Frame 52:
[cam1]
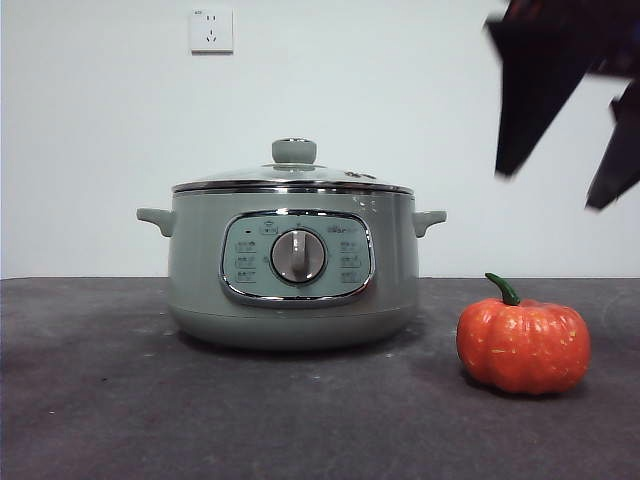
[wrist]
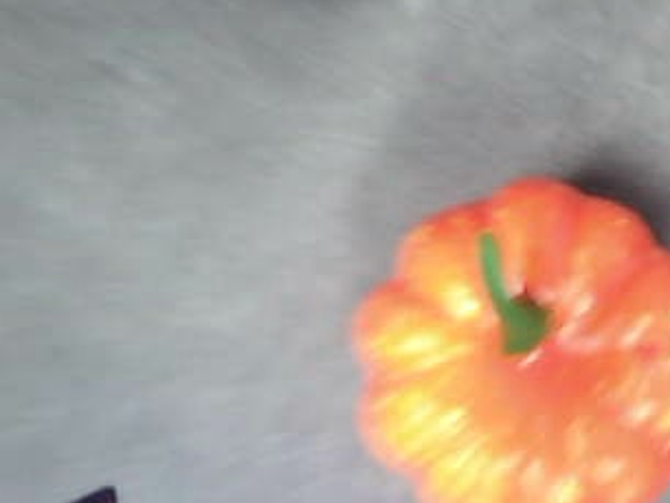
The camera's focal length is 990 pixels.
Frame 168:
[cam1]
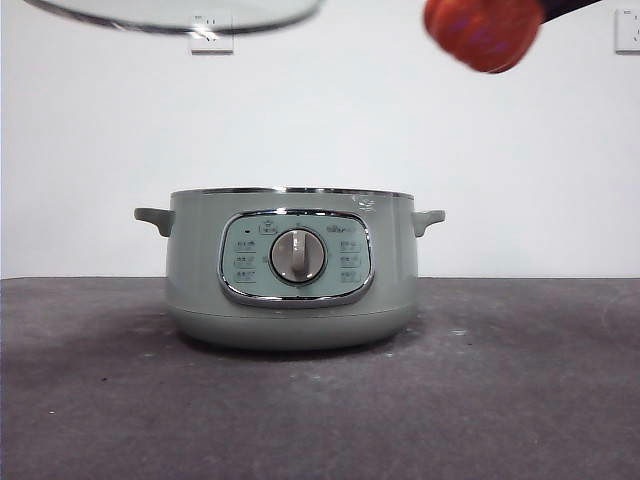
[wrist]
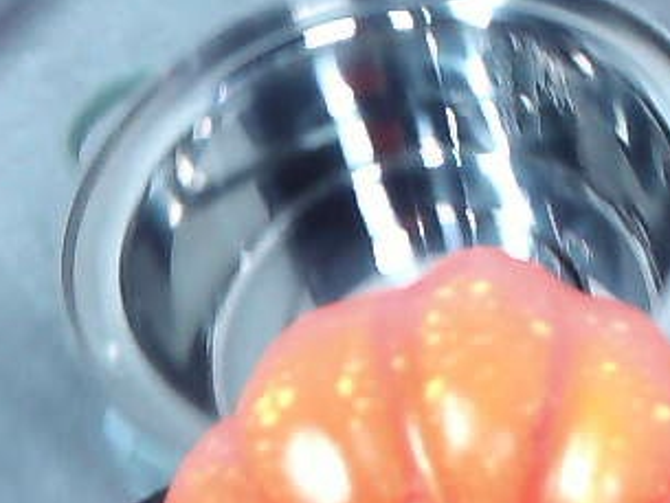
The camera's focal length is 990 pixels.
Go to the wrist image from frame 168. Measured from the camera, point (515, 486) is 9.3 cm away.
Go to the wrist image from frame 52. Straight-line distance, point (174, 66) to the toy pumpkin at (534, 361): 14.3 cm.
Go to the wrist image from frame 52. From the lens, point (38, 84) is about 30.6 cm away.
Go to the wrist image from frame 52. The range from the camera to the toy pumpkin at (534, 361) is 21.1 cm.
